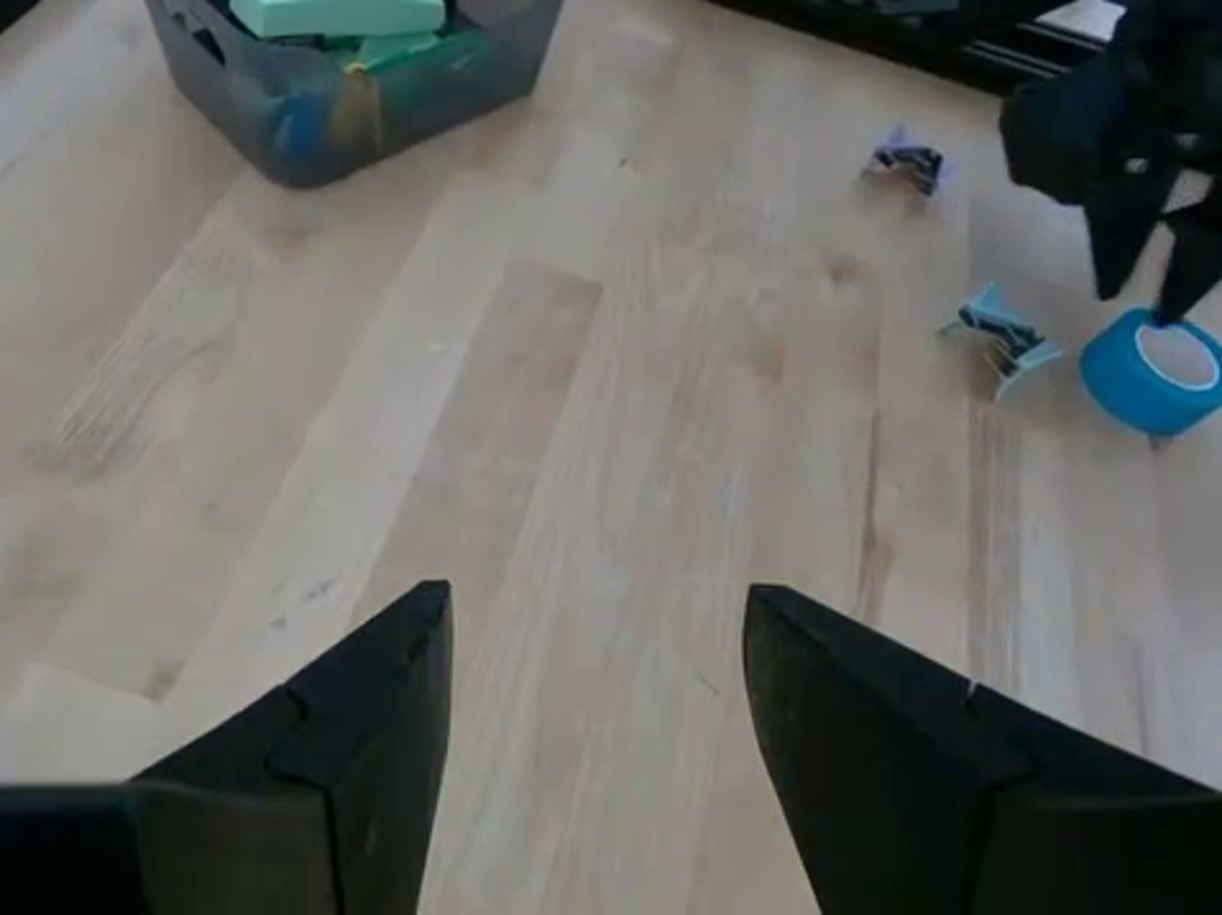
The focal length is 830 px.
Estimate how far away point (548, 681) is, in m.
0.30
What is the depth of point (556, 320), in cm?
38.8
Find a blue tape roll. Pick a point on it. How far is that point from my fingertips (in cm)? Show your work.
Where the fingertips would meet: at (592, 608), depth ≈ 11.0 cm
Blue tape roll: at (1159, 405), depth ≈ 39.5 cm
Forward = object depth − fingertip depth = 39.5 − 11.0 = 28.5 cm
Right of the fingertips ≈ 30.0 cm
Down from the fingertips ≈ -4.7 cm
Total distance = √(forward² + right² + down²) = √(28.5² + 30.0² + (-4.7)²) = 41.6 cm
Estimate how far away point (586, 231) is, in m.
0.42
